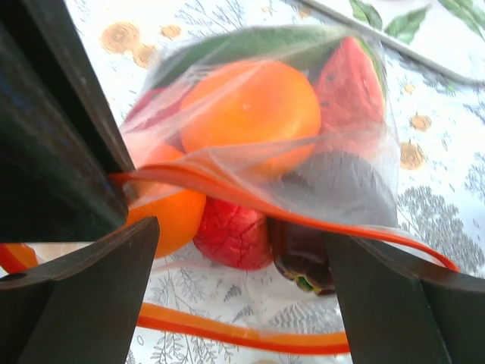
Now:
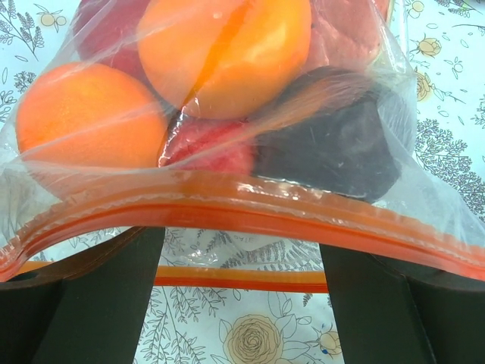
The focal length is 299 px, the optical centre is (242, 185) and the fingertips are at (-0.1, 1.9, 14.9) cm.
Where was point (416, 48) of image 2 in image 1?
[409, 124]
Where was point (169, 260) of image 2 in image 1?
[191, 307]
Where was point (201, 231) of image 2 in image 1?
[220, 282]
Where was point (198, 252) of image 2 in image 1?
[218, 303]
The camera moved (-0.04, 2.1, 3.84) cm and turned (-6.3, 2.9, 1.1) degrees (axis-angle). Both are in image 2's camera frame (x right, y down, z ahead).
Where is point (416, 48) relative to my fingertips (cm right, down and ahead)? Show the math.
Same point in image 1: (409, 124)
Lens distortion: small
Corrected for the turn = (409, 124) rotated by (6.3, -2.9, -1.1) degrees = (393, 88)
Disparity in y = 88 - 48 = 40 px
Pixels from centre = 88 - 185 = -97 px
Depth = (focal length * move down - pixels from centre * move ahead) / disparity = (299 * 2.1 - (-97) * 3.84) / 40 = (627.9 - (-372.48)) / 40 = 1000.38 / 40 = 25.0 cm
Right of the camera ≈ 14.8 cm
Down from the camera ≈ -11.6 cm
Offset = (right, down, depth) - fingertips = (14.8, -11.6, 25.0) - (-0.1, 1.9, 14.9) = (14.9, -13.5, 10.1) cm
Between the fingers? no
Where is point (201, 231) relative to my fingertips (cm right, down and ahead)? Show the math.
Same point in image 1: (220, 282)
Lens distortion: small
Corrected for the turn = (220, 282) rotated by (6.3, -2.9, -1.1) degrees = (207, 248)
Disparity in y = 248 - 231 = 17 px
Pixels from centre = 248 - 185 = 63 px
Depth = (focal length * move down - pixels from centre * move ahead) / disparity = (299 * 2.1 - 63 * 3.84) / 17 = (627.9 - 241.92) / 17 = 385.98 / 17 = 22.7 cm
Right of the camera = (x - centre x) * depth / focal length = (201 - 242) * 22.7 / 299 = -3.1 cm
Down from the camera = (y - centre y) * depth / focal length = (231 - 185) * 22.7 / 299 = 3.5 cm
Offset = (right, down, depth) - fingertips = (-3.1, 3.5, 22.7) - (-0.1, 1.9, 14.9) = (-3.0, 1.6, 7.8) cm
Between the fingers? no
